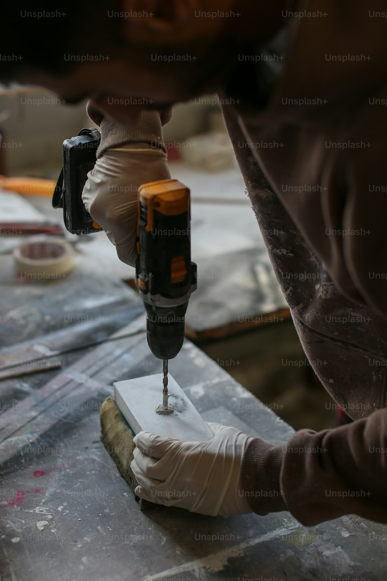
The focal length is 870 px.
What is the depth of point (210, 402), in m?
1.038
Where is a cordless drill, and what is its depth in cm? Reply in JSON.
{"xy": [152, 243], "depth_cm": 81.9}
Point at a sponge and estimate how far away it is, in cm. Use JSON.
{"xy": [120, 444], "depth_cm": 92.5}
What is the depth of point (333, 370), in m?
0.890
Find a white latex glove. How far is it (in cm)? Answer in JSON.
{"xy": [193, 471], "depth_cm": 83.5}
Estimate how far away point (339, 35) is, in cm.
65.4
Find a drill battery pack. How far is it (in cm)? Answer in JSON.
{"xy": [76, 181], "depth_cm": 94.5}
